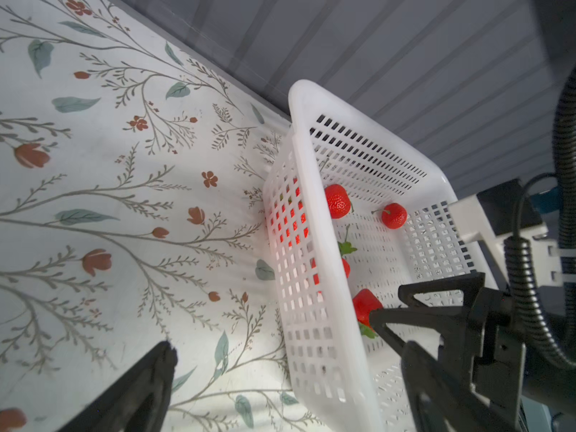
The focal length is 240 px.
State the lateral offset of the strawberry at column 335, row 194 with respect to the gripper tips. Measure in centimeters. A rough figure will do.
6 cm to the right
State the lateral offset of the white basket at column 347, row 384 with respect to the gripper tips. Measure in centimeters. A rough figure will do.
3 cm to the right
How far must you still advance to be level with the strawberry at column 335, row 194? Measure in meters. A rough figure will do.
0.20 m
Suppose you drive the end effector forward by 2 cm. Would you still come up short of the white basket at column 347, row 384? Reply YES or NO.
NO
